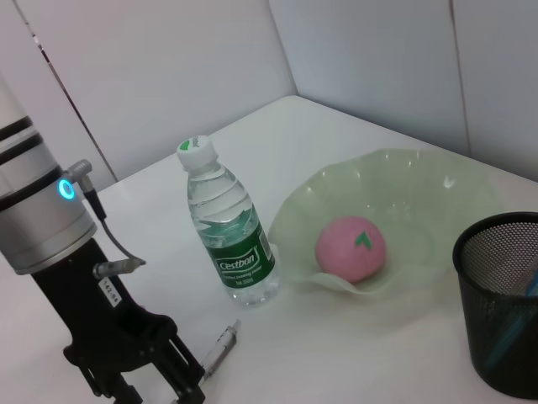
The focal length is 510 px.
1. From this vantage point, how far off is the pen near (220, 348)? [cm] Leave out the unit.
47.2
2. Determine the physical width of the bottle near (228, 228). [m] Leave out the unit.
0.059
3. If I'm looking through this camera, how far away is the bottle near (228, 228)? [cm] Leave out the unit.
46.5
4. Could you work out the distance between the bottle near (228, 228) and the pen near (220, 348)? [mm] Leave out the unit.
112
